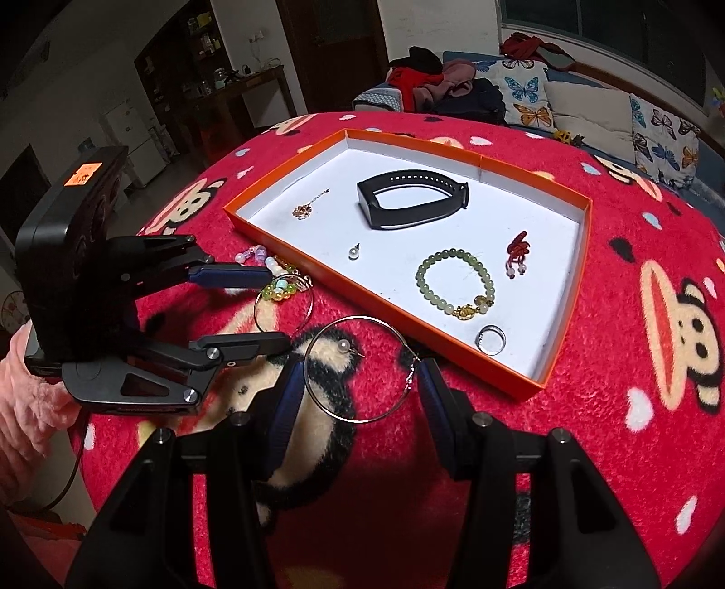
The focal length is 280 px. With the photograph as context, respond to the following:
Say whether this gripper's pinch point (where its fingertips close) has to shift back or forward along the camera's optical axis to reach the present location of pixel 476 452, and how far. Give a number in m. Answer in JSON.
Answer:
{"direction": "back", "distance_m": 0.062}

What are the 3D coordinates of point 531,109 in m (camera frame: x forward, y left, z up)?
(1.039, -0.904, 0.999)

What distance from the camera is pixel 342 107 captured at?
2.051 meters

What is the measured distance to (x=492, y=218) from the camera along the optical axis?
0.214 m

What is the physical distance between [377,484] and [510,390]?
8.4 cm

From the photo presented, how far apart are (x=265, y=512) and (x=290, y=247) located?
170 millimetres

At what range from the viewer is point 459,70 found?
1051mm

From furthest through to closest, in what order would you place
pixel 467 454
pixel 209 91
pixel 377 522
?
pixel 209 91 → pixel 377 522 → pixel 467 454

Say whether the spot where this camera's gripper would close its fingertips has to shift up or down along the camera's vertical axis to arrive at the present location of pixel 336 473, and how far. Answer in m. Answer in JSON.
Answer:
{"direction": "down", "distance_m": 0.056}

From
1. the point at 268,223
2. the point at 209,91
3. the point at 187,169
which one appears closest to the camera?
the point at 268,223

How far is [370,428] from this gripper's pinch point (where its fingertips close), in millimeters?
35

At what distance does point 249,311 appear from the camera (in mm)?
199

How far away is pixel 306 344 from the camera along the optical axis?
17.4cm

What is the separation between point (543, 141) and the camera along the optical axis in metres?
0.304

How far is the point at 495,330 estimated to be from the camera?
15.5 centimetres

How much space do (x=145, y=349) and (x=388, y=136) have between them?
310 millimetres

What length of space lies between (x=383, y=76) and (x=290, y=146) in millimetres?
1862

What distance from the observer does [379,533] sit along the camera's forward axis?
9.9cm

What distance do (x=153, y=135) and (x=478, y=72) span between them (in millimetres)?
4489

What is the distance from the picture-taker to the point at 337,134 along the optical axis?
0.309 metres

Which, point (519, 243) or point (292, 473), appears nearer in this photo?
point (292, 473)

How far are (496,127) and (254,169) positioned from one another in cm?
38.4

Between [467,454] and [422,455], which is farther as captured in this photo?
[422,455]

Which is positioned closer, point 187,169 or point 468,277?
point 468,277

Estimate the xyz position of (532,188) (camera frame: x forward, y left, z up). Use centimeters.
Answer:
(21.1, -15.7, 10.0)

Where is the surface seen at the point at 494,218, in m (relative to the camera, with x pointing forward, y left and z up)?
(0.213, -0.112, 0.066)

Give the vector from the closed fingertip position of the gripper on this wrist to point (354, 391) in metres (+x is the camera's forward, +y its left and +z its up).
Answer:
(0.021, 0.006, -0.017)
